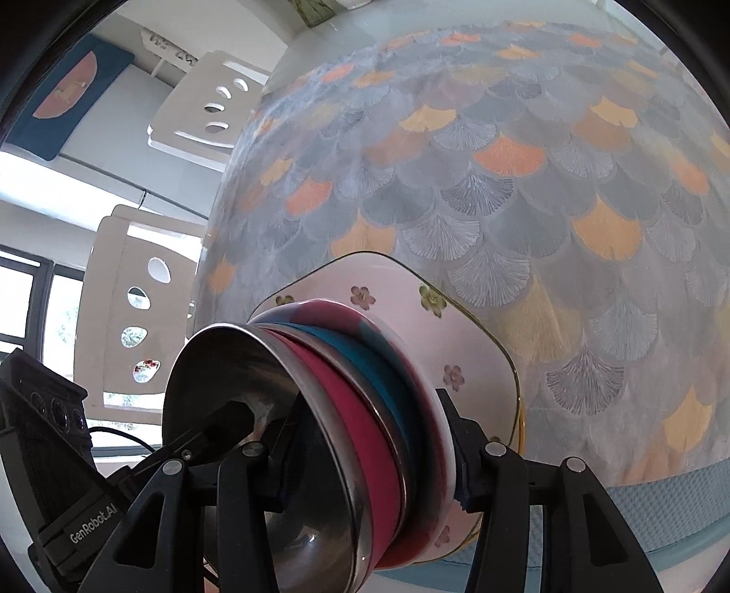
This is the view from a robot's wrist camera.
estimated depth of the spot at pixel 320,95: 0.301 m
the spot at pixel 361,101 behind the spot at pixel 239,416 (depth): 0.137 m
viewer distance to the spot at pixel 199,482: 0.063 m
